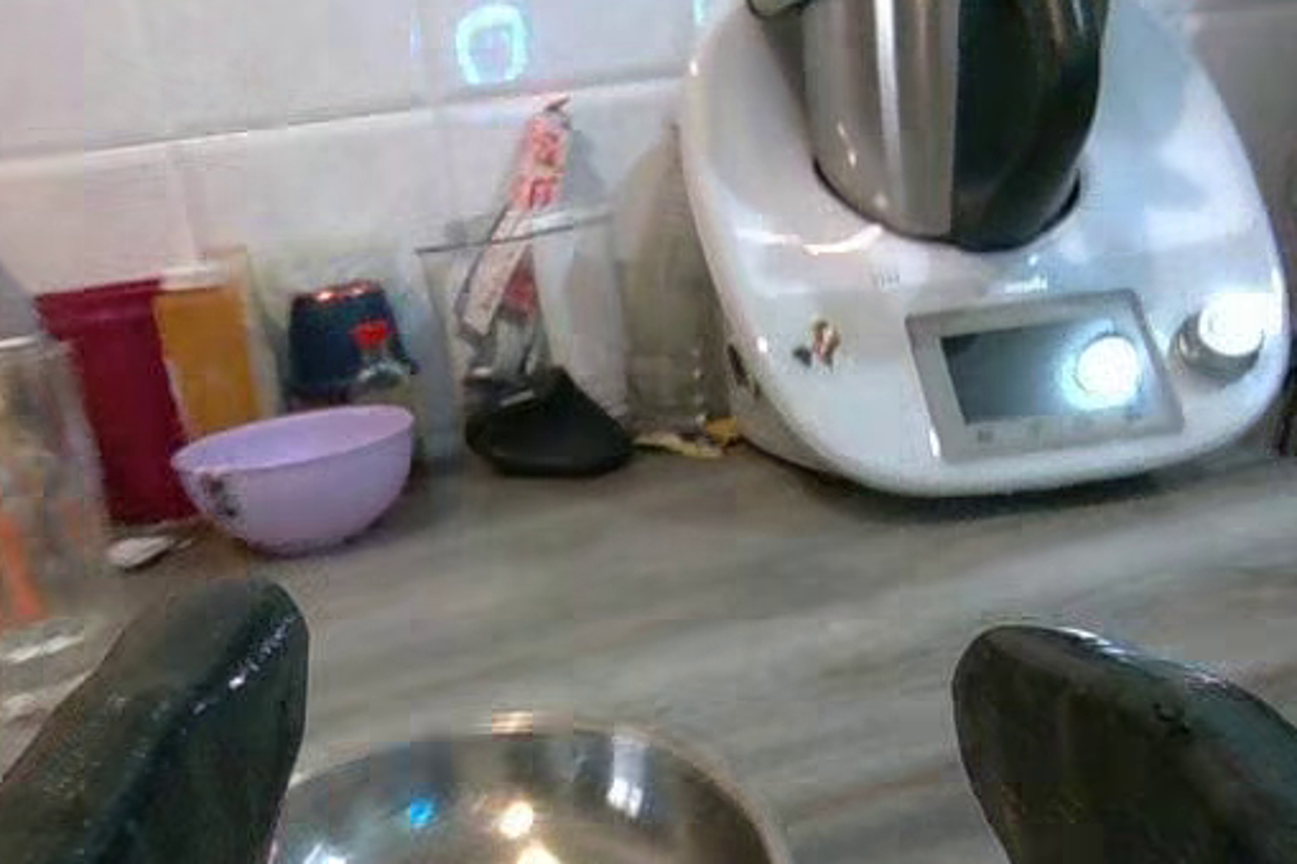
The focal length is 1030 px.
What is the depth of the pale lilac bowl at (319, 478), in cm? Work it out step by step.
Actual span ≈ 12.5 cm
Endpoints: (199, 506), (412, 457)
Span in pixels = √((412 − 199)² + (506 − 457)²) = 219 px
Distance = focal length × actual span / span in pixels = 1030 × 12.5 / 219 = 58.8 cm
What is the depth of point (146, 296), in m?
0.659
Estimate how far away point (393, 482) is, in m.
0.610
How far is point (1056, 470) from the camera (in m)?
0.504
